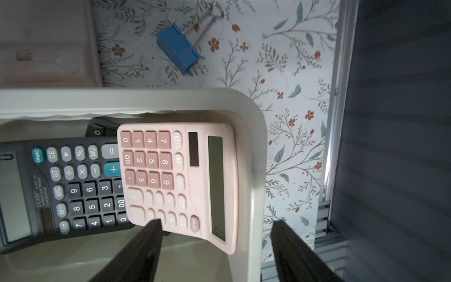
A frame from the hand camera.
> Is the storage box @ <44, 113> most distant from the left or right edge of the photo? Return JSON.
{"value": "right"}
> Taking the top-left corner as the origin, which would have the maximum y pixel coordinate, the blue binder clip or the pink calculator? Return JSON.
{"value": "the pink calculator"}
